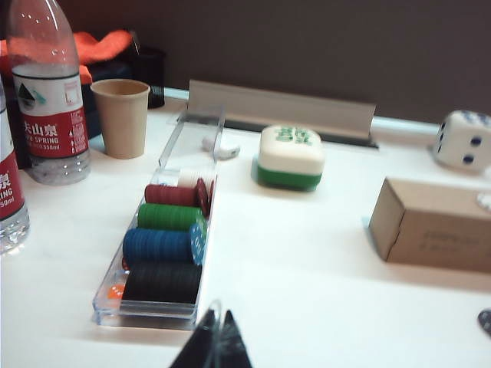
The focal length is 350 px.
[INFO] axial distance tip to the rectangular box at (423,224) (inches): 8.3
[INFO] the rectangular box at (423,224) lateral offset from jaws (inches; positive means left): -6.7
